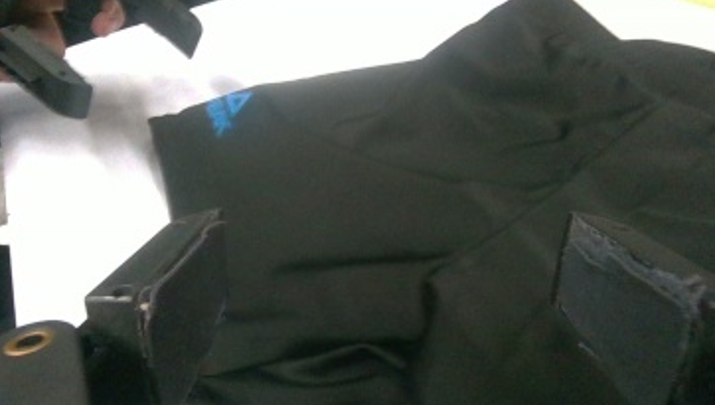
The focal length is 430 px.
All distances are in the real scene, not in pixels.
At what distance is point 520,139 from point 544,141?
1.2 centimetres

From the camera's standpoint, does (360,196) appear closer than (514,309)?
No

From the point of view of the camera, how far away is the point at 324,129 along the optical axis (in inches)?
10.64

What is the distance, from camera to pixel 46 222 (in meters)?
0.24

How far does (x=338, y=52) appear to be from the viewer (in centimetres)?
33.5

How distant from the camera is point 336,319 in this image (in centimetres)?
18.1

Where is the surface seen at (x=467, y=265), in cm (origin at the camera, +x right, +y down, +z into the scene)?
(4.8, 2.8, 19.0)

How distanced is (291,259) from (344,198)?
0.04 m

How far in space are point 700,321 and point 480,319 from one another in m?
0.12

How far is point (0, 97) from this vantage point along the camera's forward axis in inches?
13.30

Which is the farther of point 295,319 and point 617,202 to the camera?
point 617,202

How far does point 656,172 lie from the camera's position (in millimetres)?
217

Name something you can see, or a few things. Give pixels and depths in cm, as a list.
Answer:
- fabric (443,174): 23.2 cm

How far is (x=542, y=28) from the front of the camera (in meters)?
0.31

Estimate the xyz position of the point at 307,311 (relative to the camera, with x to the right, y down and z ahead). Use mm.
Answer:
(-22, 47, 185)

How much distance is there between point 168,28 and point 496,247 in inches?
8.88

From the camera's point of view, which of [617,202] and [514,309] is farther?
[617,202]

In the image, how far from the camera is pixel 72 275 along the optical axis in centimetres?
21.1
